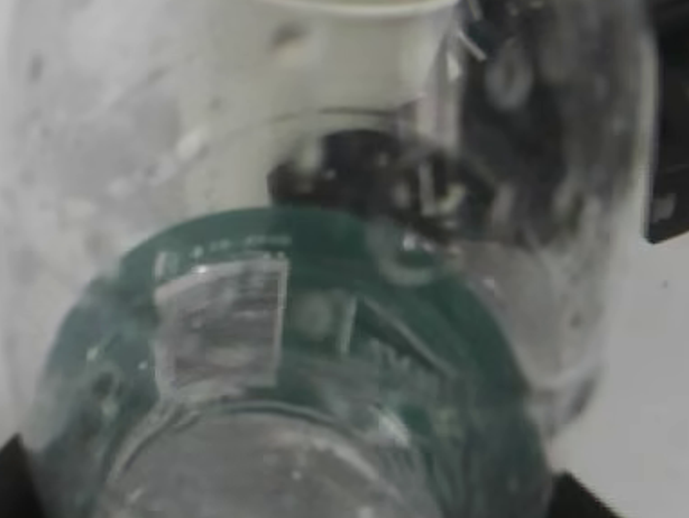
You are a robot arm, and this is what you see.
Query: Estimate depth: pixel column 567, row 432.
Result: 0.213 m
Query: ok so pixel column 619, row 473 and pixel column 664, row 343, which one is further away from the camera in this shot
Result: pixel column 664, row 343
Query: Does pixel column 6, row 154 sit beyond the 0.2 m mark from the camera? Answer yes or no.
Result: yes
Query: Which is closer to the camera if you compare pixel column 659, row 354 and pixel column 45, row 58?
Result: pixel column 659, row 354
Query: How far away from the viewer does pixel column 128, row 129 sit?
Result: 0.277 m
